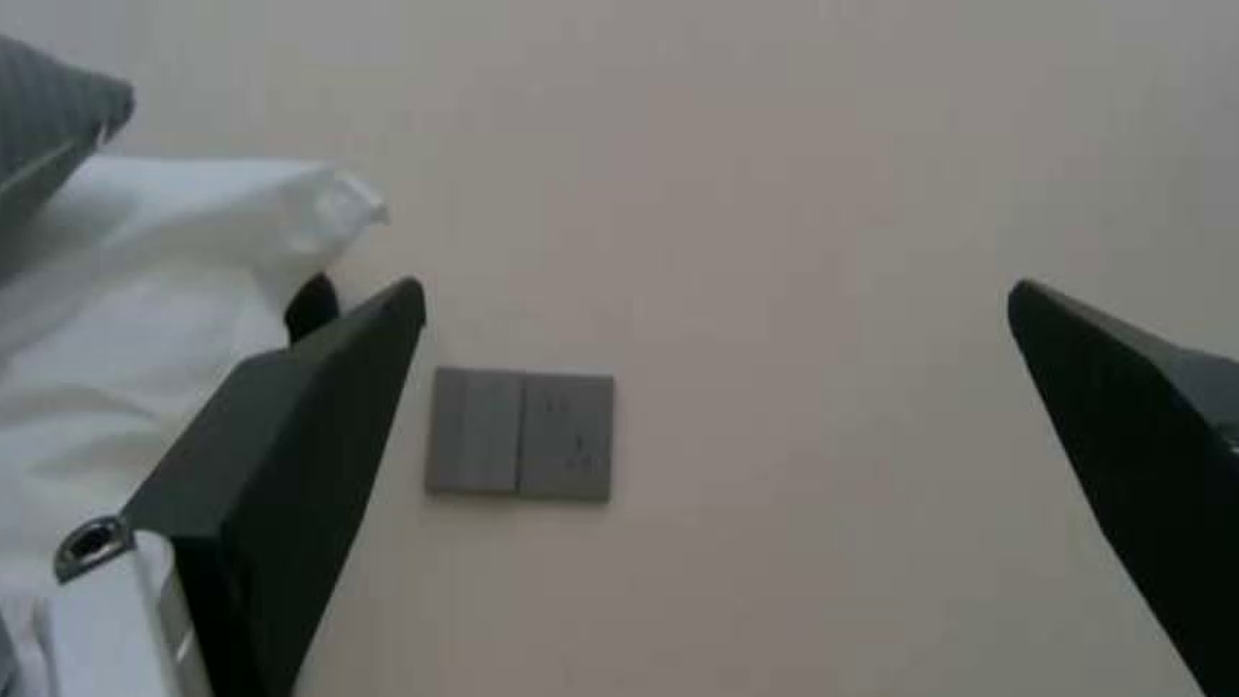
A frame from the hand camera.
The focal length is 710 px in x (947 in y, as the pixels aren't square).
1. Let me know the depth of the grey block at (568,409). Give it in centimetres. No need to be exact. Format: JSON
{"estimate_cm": 66}
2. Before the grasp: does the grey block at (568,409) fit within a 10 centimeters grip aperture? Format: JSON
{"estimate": true}
